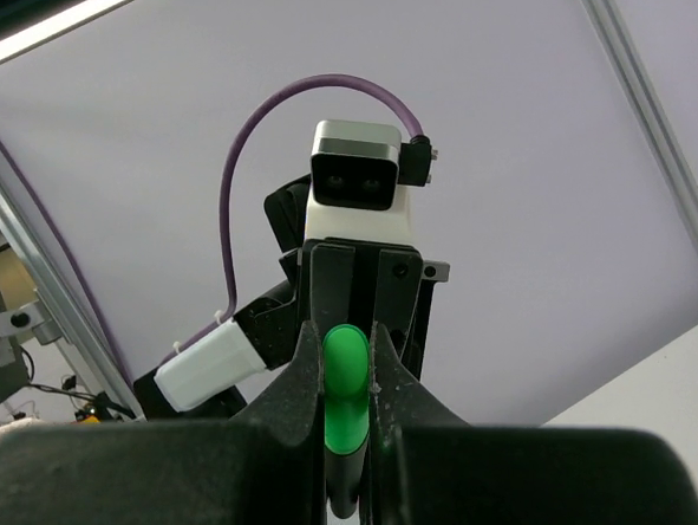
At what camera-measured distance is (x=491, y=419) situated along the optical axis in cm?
82.9

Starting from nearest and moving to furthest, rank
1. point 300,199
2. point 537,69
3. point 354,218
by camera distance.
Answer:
1. point 354,218
2. point 300,199
3. point 537,69

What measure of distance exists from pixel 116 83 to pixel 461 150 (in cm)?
56.1

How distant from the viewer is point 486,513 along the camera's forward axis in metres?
0.03

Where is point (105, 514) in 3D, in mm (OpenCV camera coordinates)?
(-17, 17, 31)

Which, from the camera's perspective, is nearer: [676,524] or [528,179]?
[676,524]

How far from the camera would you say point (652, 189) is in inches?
33.49

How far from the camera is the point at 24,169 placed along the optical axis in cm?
70.3

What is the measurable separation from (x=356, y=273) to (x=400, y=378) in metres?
0.13

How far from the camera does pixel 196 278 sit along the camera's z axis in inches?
29.36

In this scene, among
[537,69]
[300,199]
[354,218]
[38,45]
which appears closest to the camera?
[354,218]

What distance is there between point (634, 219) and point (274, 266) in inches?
26.25

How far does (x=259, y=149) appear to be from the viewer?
74.3 cm

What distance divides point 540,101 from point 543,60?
2.74 inches

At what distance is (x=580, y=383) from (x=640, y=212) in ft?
1.11

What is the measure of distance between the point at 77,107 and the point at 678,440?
959 millimetres

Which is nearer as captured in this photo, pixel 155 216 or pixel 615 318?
pixel 155 216

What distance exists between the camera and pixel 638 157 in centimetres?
84.3

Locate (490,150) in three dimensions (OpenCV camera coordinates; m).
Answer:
(0.247, -0.194, 0.803)

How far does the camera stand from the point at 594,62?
820mm

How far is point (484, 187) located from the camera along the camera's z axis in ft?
2.64

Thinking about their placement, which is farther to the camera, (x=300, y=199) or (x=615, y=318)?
(x=615, y=318)

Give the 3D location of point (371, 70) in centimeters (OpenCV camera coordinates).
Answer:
(3.7, -31.6, 76.6)
